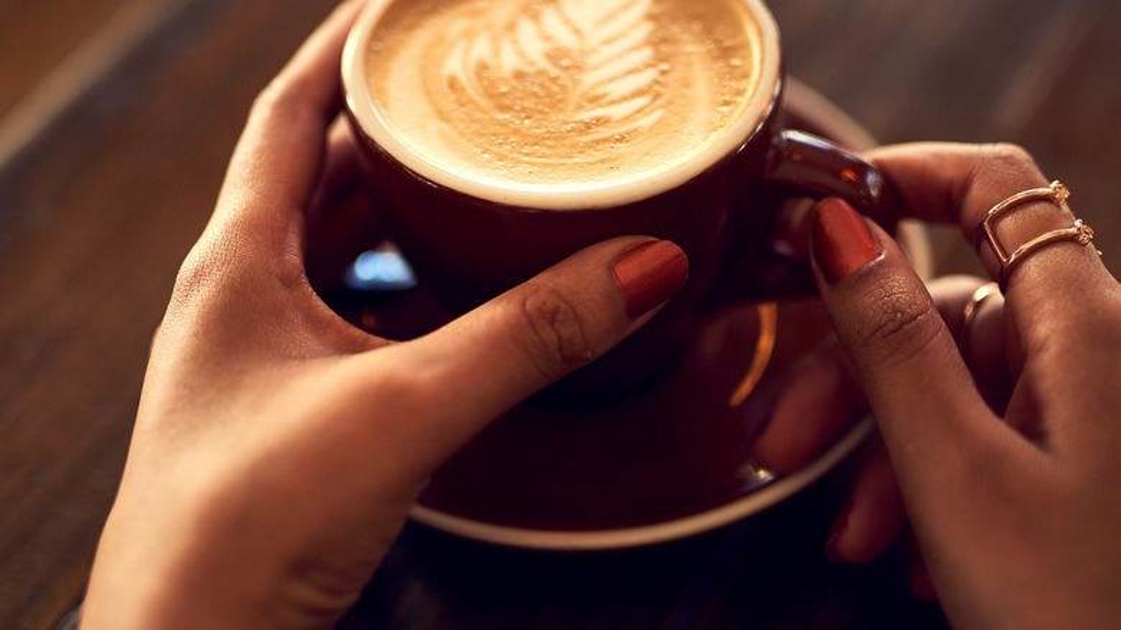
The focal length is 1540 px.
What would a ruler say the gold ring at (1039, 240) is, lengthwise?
Around 22 mm.

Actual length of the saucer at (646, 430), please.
Around 124 mm.

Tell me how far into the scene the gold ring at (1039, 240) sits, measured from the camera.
Around 310 mm.

